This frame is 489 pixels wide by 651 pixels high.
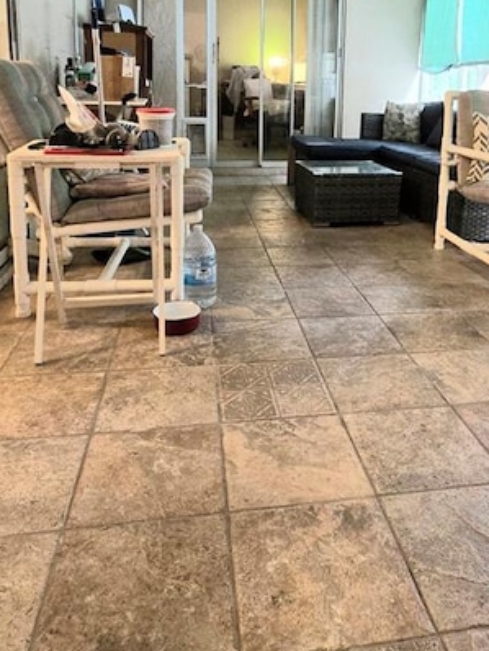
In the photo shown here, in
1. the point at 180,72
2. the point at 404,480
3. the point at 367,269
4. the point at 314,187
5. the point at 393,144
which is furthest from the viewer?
the point at 180,72

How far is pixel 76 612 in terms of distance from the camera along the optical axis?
120 centimetres

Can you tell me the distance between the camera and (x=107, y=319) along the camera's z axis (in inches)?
93.5

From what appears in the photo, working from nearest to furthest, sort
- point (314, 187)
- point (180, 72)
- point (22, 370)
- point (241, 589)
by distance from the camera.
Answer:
1. point (241, 589)
2. point (22, 370)
3. point (314, 187)
4. point (180, 72)

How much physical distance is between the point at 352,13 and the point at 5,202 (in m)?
4.15

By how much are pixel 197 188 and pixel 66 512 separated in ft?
4.25

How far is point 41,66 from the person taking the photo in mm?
3219

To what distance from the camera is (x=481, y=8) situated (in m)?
4.06

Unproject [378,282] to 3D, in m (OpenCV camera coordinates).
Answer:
(0.67, -0.23, 2.74)

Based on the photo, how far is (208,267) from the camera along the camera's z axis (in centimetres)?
252

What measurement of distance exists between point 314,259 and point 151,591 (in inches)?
83.6

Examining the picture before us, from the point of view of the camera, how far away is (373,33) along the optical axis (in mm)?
5233

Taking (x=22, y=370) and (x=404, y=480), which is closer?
(x=404, y=480)

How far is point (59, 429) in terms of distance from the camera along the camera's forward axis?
5.61 feet

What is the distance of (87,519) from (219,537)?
11.6 inches

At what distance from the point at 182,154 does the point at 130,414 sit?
882 millimetres

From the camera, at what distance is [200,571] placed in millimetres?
1269

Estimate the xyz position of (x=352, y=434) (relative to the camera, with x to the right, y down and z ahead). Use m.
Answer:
(0.31, 0.27, 1.65)

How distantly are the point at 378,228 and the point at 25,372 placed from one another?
8.21ft

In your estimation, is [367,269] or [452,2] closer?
[367,269]

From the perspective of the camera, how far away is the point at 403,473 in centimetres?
151

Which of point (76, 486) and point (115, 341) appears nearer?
point (76, 486)

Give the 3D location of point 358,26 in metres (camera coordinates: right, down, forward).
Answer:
(1.19, -3.11, 5.20)
